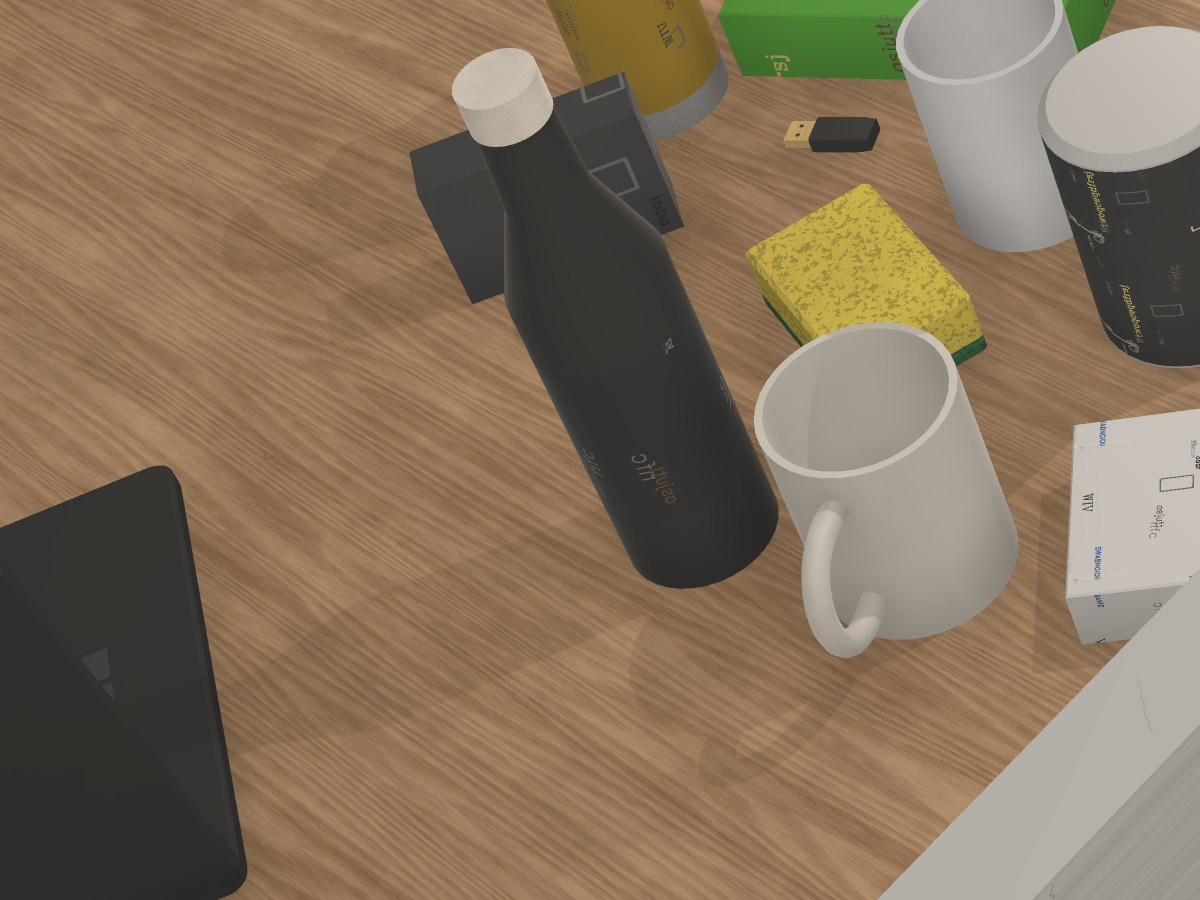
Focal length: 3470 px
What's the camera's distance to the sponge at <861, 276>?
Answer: Approximately 133 centimeters
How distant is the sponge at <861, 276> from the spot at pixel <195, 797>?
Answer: Approximately 32 centimeters
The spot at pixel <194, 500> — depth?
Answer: Approximately 142 centimeters
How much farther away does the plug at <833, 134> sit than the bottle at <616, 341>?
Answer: Approximately 23 centimeters
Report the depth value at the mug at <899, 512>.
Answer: Approximately 119 centimeters
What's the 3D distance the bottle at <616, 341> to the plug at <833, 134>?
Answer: Approximately 26 centimeters
